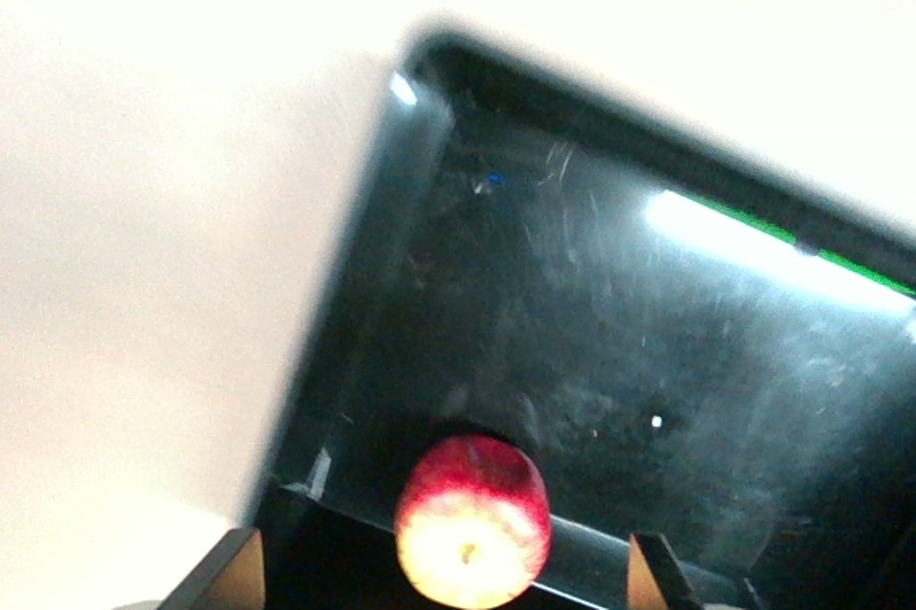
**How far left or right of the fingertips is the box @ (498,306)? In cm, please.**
right by 1.6

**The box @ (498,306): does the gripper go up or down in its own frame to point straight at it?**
up

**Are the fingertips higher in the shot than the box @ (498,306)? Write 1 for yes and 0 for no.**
0

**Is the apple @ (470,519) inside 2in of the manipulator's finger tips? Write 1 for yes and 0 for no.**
0

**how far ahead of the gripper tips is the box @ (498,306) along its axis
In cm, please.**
13.1

